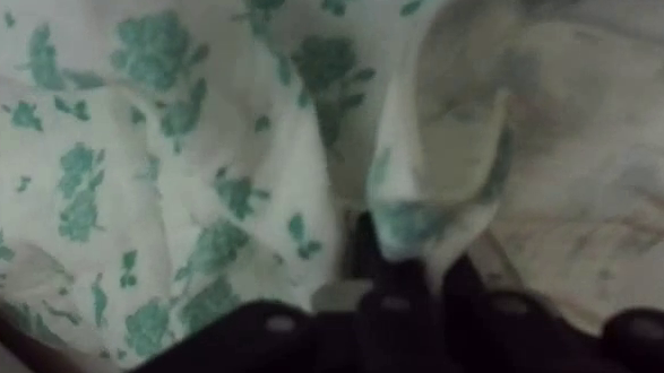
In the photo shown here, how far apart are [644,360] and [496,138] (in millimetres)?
54

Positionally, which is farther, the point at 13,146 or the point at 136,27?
the point at 13,146

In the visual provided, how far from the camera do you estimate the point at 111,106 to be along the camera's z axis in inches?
7.20

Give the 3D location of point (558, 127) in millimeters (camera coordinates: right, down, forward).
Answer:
(46, -12, 176)

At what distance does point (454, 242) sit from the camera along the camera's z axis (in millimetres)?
153

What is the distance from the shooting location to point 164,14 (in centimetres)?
15.5

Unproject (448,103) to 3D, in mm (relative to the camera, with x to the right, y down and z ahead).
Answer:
(22, -16, 163)

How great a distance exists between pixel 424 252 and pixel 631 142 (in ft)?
0.185

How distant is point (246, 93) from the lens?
0.162 m

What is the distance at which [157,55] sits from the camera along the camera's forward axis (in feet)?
0.517

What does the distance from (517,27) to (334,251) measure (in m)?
0.056

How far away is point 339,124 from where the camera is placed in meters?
0.169

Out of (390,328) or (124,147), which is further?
(124,147)

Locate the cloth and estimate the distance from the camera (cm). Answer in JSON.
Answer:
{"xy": [143, 41], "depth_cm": 15.6}

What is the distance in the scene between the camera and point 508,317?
5.06 inches

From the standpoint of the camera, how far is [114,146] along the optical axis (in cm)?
18.9

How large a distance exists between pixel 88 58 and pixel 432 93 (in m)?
0.067

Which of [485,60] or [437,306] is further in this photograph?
[485,60]
